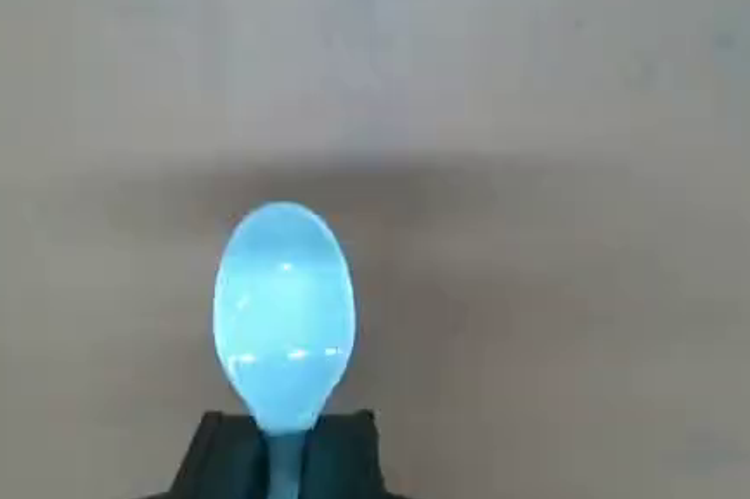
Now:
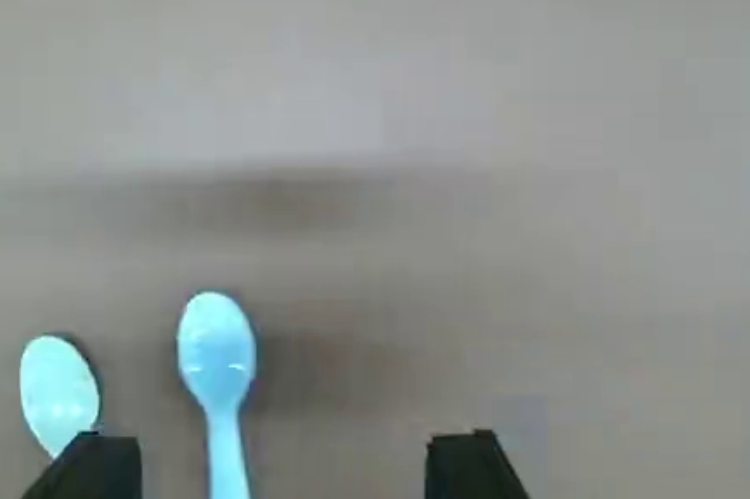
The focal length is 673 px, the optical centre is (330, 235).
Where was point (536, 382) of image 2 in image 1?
out of view
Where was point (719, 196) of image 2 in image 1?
out of view
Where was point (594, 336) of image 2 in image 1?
out of view
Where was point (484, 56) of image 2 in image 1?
out of view
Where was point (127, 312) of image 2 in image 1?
out of view
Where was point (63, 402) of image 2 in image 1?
out of view
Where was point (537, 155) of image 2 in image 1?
out of view
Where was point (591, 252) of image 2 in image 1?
out of view
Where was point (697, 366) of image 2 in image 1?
out of view
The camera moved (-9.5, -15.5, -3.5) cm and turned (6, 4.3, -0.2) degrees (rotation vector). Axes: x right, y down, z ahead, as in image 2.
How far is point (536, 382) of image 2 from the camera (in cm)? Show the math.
In image 1: out of view, so can't triangulate
Depth by eye ≈ 31.8 cm
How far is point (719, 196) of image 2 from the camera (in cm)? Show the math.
In image 1: out of view, so can't triangulate
Depth by eye ≈ 31.5 cm
